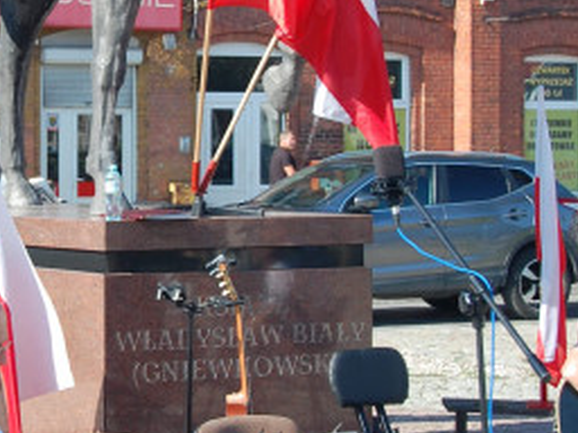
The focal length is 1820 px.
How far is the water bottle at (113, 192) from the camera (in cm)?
844.5
